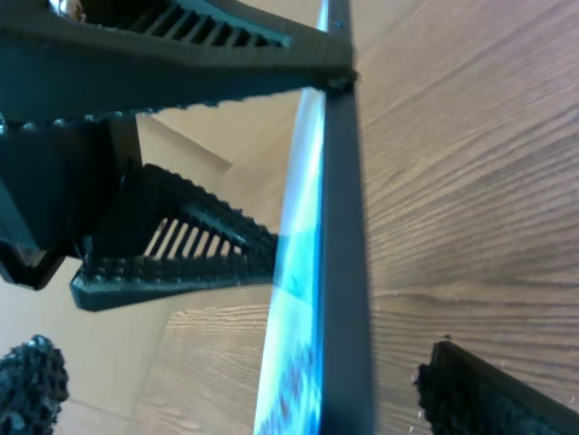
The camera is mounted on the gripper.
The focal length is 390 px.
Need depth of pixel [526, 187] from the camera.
26.2cm
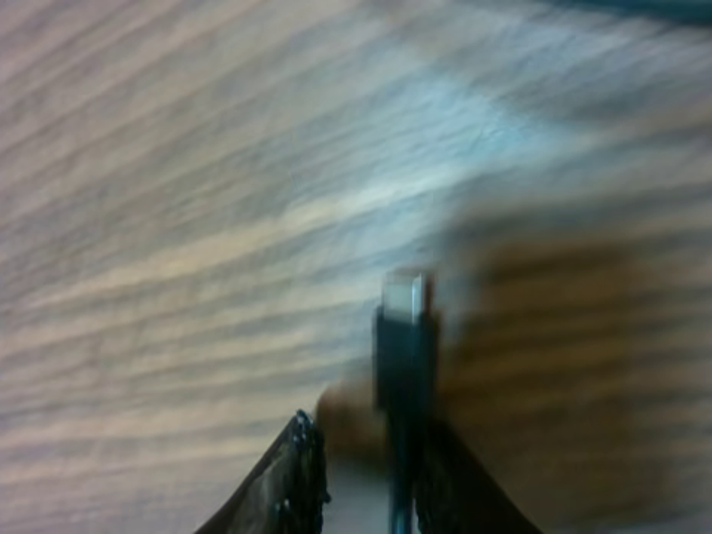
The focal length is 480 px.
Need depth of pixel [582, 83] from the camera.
8.4cm
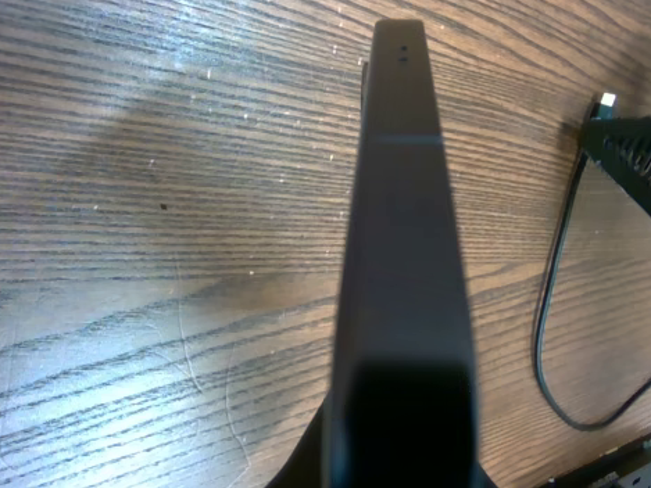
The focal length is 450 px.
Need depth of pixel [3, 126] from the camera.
14.9cm
